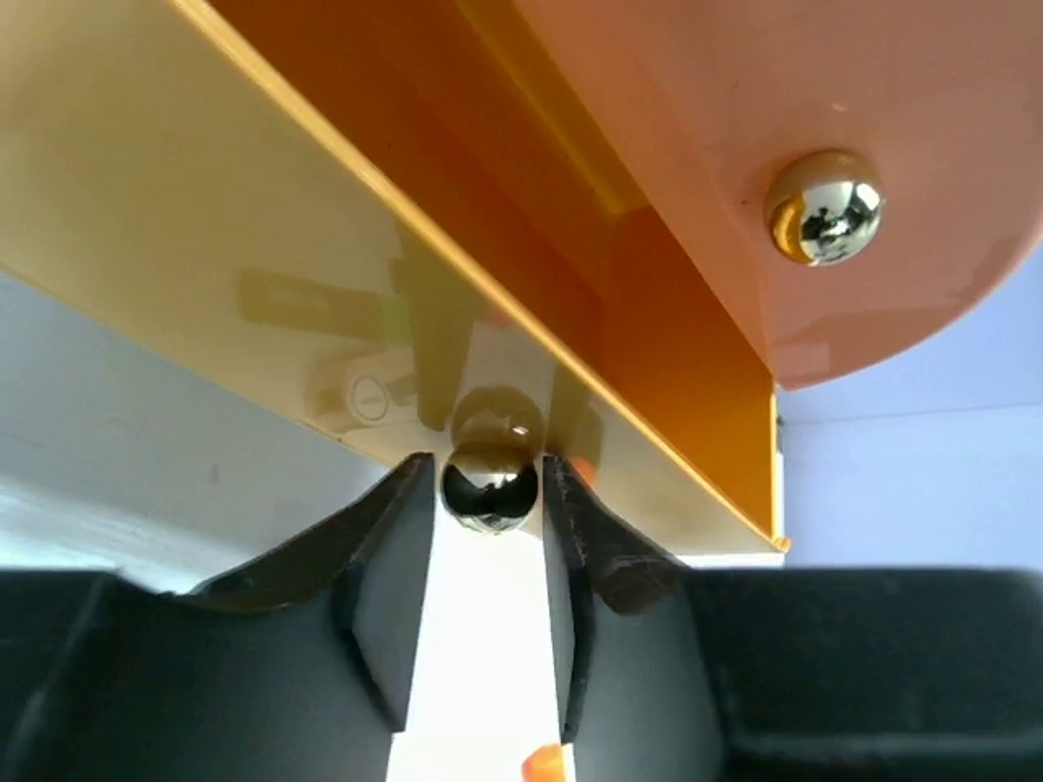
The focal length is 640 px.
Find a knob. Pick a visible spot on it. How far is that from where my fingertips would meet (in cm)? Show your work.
Where the fingertips would meet: pixel (486, 469), depth ≈ 14.9 cm
Knob: pixel (823, 212), depth ≈ 12.7 cm
Forward = object depth − fingertip depth = 12.7 − 14.9 = -2.2 cm
Right of the fingertips ≈ 6.8 cm
Down from the fingertips ≈ -5.4 cm
Distance = √(forward² + right² + down²) = √((-2.2)² + 6.8² + (-5.4)²) = 9.0 cm
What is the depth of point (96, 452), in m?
0.206
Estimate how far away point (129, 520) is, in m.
0.211
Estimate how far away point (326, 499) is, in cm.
27.6
